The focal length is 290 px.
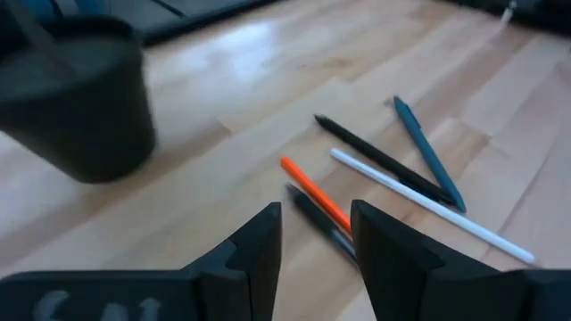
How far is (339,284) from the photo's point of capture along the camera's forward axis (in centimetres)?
18.8

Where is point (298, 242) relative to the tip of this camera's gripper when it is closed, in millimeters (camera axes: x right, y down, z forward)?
(-3, 38, 98)

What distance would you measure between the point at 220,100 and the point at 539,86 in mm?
371

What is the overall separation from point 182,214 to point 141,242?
34 millimetres

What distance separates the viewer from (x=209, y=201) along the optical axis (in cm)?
23.1

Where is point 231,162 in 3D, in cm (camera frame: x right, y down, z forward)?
(-5.1, 0.0, 25.9)

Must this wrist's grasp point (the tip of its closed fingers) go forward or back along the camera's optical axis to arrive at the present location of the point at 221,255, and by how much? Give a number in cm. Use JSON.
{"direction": "back", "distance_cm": 4.5}

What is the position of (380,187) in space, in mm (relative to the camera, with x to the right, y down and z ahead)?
(76, 20, 239)

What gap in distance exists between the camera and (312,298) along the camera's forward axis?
182 millimetres

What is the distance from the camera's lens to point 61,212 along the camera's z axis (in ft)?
0.739

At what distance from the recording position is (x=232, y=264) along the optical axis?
0.061 m

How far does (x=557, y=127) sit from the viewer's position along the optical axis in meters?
0.287

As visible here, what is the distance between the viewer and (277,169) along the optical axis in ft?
0.830

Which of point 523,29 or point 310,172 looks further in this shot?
point 523,29

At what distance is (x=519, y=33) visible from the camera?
0.427 m

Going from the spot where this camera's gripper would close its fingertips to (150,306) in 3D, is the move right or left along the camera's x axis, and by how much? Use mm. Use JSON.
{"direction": "left", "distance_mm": 28}

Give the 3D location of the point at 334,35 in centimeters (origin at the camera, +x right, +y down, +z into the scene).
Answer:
(6.8, -19.0, 42.6)

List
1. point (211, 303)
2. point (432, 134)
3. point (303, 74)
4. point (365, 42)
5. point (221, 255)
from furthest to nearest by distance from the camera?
point (365, 42), point (303, 74), point (432, 134), point (221, 255), point (211, 303)

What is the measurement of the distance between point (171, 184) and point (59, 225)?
8.6 cm

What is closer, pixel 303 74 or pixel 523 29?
pixel 303 74

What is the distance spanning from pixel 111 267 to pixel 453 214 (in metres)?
0.249

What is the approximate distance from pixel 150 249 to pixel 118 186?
7.2cm

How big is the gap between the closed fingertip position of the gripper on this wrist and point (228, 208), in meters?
0.132

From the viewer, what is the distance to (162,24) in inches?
16.25

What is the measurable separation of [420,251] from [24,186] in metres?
0.310

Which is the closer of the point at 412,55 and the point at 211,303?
the point at 211,303

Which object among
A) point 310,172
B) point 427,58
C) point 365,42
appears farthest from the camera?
point 365,42
